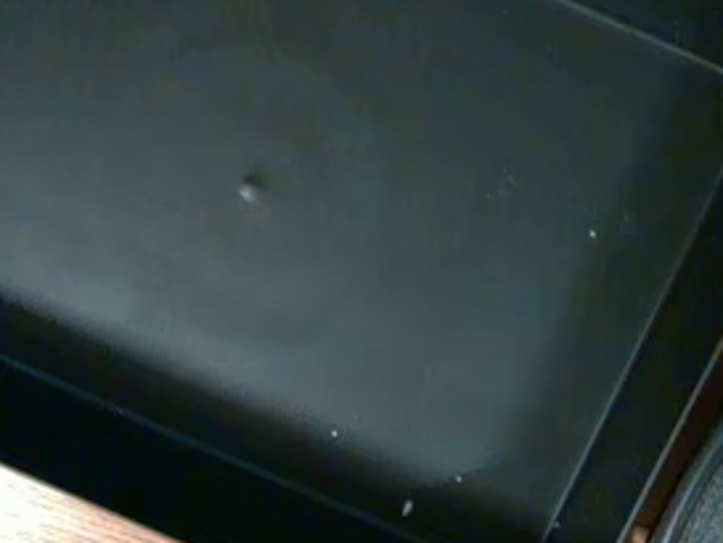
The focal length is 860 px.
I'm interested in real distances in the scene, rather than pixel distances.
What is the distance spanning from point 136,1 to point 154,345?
0.336 ft

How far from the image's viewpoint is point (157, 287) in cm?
27.5

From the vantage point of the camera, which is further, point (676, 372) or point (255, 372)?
point (255, 372)

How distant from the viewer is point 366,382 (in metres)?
0.27

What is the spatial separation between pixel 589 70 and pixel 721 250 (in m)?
0.06

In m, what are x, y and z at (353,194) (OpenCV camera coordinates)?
(-0.001, -0.022, 0.259)

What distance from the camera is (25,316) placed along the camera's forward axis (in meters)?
0.29

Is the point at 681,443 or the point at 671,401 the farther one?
the point at 681,443

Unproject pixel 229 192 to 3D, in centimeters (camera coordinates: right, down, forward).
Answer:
(-3.9, -2.3, 26.6)

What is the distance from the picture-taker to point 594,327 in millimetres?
250

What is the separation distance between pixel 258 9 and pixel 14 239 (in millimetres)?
105

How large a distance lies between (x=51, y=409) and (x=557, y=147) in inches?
6.93

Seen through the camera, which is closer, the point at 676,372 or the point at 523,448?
the point at 676,372

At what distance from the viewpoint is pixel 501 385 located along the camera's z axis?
25.8cm

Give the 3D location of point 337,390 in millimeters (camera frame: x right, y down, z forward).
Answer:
(-7, 37, 269)

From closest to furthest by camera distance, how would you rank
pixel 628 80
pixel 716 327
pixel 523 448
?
pixel 716 327 < pixel 628 80 < pixel 523 448

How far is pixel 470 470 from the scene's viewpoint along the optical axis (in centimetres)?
26.4

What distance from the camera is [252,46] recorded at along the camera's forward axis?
25.9 cm

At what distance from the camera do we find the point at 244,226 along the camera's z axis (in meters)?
0.27

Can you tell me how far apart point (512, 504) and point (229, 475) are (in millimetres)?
90

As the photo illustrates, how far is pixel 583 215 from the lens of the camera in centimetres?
24.6

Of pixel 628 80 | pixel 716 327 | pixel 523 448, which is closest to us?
pixel 716 327

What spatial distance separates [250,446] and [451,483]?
0.214ft
